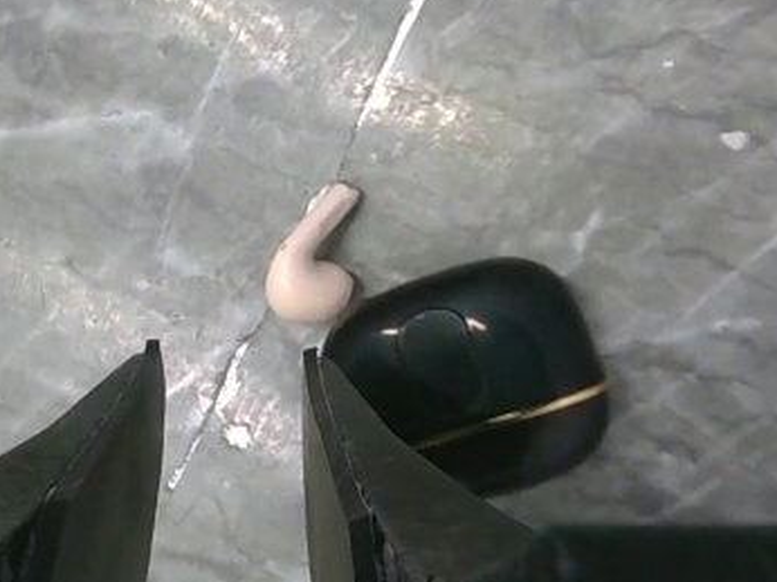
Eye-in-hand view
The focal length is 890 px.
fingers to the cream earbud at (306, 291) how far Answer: About 44 millimeters.
